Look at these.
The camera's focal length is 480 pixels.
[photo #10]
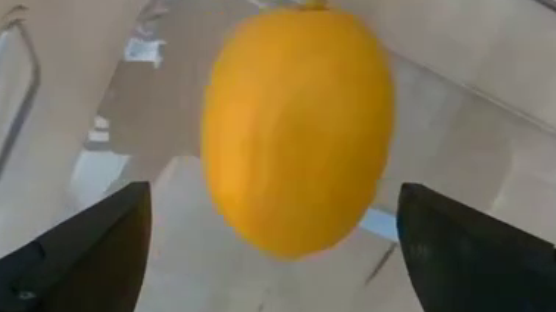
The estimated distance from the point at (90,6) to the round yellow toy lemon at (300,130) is 3.4 inches.
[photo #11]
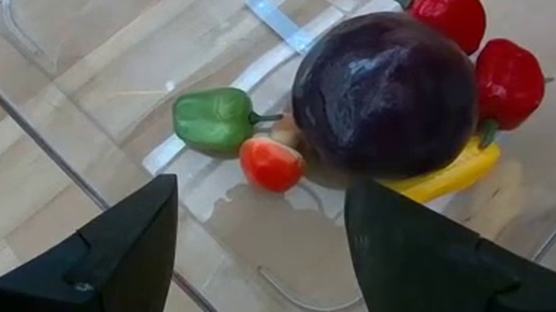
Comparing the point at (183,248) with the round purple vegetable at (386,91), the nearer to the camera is the round purple vegetable at (386,91).
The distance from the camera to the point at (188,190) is 8.4 inches.
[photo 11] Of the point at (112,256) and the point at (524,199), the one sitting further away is the point at (524,199).
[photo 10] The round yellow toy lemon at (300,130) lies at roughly 5.4 inches from the camera.
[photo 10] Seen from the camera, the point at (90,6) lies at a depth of 6.2 inches.
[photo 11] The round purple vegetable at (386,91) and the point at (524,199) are 3.8 inches apart.
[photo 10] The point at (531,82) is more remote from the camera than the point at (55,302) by 5.3 inches.
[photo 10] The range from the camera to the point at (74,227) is 3.1 inches.
